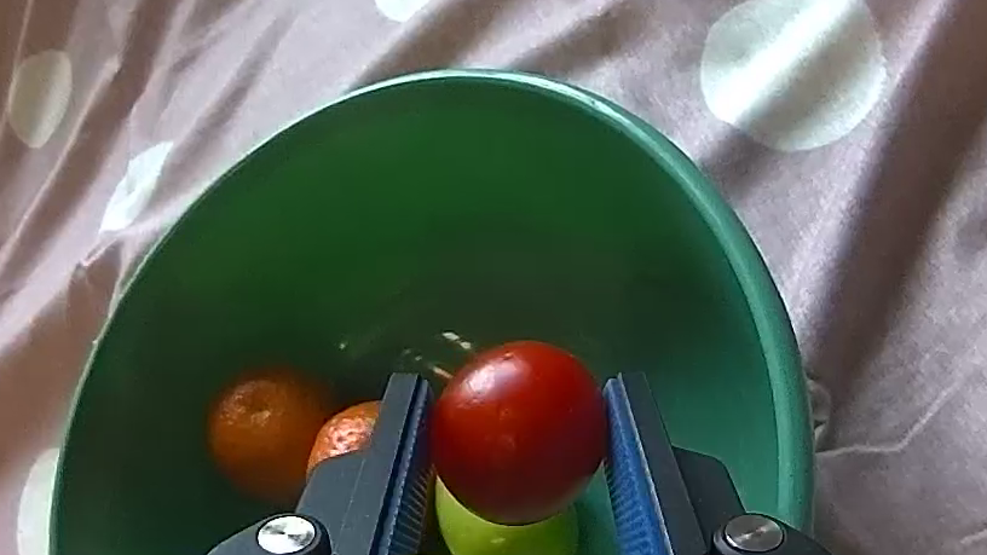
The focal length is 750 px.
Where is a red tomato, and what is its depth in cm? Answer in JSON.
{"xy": [520, 423], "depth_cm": 10.6}
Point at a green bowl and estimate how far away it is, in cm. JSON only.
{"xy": [433, 217], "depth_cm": 21.7}
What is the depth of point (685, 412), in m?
0.179
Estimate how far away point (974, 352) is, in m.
0.166
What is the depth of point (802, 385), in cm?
10.8
